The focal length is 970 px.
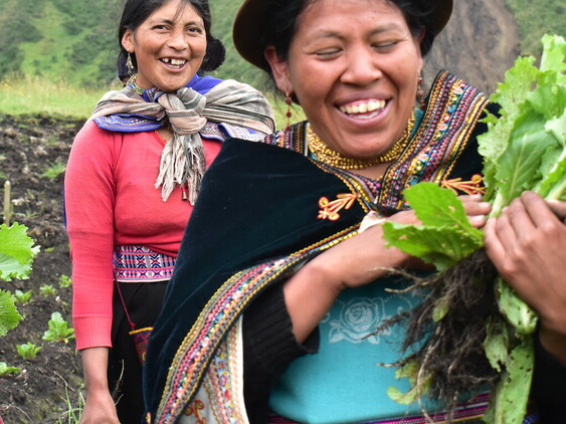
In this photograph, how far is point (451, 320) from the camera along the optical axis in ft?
5.81

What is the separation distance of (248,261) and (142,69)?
5.87ft

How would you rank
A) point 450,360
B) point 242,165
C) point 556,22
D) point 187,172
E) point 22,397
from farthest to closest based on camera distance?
1. point 556,22
2. point 22,397
3. point 187,172
4. point 242,165
5. point 450,360

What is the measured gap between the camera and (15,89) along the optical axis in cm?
1525

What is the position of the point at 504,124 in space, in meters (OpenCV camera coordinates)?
(0.39, -0.16, 1.76)

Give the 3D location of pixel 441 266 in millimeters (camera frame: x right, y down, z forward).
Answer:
(283, 97, 1778)

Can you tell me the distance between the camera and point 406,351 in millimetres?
1885

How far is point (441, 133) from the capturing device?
2066 millimetres

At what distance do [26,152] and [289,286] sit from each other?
9074mm

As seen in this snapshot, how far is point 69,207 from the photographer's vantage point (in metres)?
3.31

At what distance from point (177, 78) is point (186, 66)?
74mm

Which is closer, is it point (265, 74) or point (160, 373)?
point (160, 373)

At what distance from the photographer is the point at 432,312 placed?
177 centimetres

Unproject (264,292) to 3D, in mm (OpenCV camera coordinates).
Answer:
(-37, 159, 1941)

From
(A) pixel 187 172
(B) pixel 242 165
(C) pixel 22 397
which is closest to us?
(B) pixel 242 165

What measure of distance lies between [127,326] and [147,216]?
395 mm

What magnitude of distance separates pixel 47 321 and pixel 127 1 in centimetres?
399

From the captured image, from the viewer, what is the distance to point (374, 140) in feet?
6.76

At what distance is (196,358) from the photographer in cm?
192

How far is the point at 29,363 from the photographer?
21.0 ft

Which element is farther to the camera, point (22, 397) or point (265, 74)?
point (22, 397)

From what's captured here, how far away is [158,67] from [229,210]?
1608 mm

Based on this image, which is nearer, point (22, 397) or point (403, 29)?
point (403, 29)
